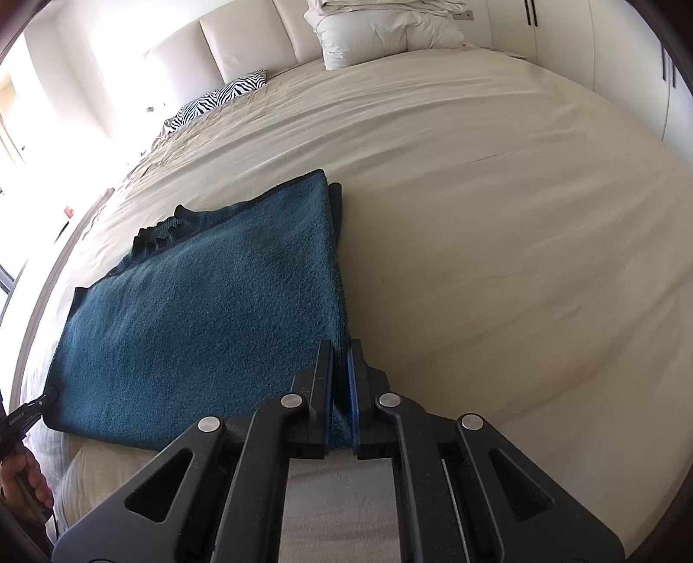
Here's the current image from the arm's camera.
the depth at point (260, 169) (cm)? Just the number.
38.5
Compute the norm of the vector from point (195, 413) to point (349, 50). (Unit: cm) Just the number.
116.1
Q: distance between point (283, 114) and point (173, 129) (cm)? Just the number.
109.7
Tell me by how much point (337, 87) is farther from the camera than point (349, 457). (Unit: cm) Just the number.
47.3
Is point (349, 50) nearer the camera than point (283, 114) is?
No
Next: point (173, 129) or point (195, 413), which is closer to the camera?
point (195, 413)
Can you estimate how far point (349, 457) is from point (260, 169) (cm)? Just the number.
39.8
